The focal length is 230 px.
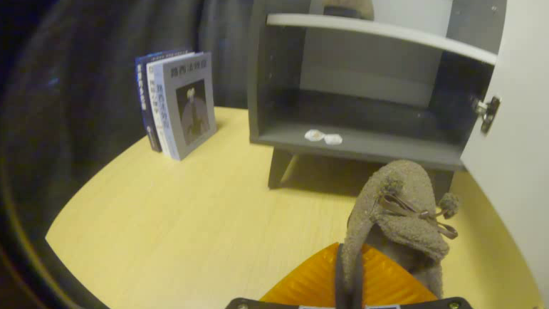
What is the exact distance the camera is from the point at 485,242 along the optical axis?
0.990 feet

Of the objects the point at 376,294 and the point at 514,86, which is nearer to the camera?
the point at 376,294

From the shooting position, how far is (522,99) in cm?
14.7

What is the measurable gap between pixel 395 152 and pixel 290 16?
28.2 cm

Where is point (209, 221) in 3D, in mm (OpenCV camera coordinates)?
(-126, 135, 404)

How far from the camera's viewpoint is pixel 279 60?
15.12 inches

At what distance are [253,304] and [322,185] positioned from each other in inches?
17.10

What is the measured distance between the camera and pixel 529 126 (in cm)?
13.7

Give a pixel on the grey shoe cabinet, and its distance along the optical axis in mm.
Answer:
(373, 32), 226 mm

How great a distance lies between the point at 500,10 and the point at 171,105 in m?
0.640

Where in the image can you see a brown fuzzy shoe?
(400, 213)

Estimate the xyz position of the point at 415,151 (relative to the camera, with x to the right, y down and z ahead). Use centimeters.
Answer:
(22.8, -0.6, 33.1)

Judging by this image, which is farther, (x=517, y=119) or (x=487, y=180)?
(x=487, y=180)

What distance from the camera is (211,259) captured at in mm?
335

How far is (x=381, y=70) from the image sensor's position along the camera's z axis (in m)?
0.496

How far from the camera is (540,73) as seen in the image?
4.32 inches

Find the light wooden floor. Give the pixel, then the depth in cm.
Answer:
[174,231], 37.8 cm

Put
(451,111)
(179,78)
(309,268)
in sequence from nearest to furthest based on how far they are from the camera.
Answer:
1. (309,268)
2. (451,111)
3. (179,78)

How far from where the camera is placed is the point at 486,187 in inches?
8.34

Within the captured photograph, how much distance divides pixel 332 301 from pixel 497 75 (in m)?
0.359
